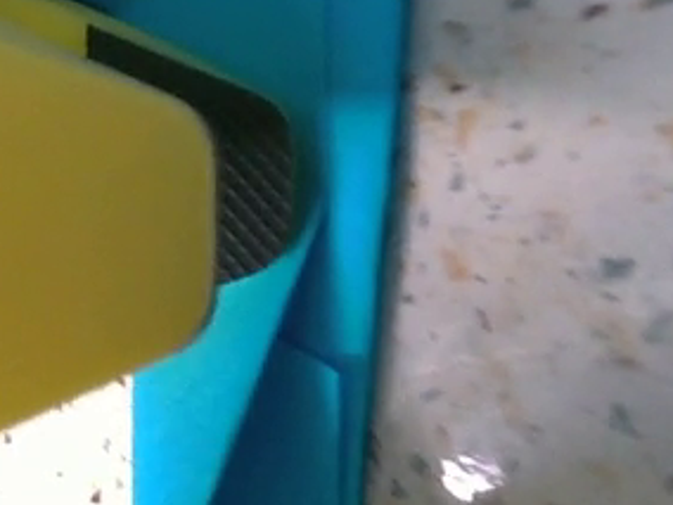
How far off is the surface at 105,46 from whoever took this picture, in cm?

8.6

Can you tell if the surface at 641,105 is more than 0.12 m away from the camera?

No

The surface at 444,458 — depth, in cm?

8.6

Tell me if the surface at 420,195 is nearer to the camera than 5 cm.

No

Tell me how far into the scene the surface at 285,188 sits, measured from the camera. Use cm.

8.8

